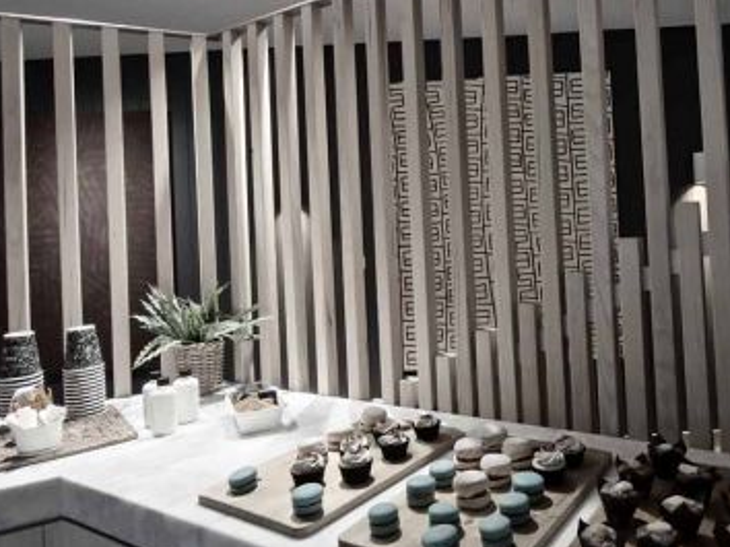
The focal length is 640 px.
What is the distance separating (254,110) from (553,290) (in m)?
1.23

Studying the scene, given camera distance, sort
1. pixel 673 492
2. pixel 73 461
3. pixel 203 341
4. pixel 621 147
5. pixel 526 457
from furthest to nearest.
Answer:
pixel 621 147, pixel 203 341, pixel 73 461, pixel 526 457, pixel 673 492

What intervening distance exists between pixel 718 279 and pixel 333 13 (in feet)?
4.66

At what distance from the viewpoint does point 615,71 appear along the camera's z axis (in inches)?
154

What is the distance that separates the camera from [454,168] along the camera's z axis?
171 cm

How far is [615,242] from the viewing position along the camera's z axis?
1.46 metres

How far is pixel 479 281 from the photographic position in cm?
386

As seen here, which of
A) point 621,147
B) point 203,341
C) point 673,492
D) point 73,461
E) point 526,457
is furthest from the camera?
point 621,147

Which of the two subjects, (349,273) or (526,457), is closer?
(526,457)

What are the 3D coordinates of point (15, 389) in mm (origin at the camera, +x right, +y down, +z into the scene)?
(-912, 293, 2014)

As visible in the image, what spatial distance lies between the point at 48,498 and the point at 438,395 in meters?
0.91

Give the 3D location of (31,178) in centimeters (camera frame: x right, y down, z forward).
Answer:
(-188, -59, 417)

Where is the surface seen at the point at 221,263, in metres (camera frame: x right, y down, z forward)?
(-0.97, -0.11, 4.90)

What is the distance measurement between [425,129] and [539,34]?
44 centimetres

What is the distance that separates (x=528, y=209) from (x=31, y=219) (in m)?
2.86

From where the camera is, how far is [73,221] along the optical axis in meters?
2.19

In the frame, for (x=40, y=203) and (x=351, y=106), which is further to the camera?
(x=40, y=203)

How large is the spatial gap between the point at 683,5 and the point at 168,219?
2811 mm

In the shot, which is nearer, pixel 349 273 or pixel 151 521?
pixel 151 521

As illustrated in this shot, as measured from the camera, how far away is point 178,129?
13.6ft

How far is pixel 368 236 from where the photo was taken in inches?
168

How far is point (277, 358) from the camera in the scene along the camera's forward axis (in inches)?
90.0

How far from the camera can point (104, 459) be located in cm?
173
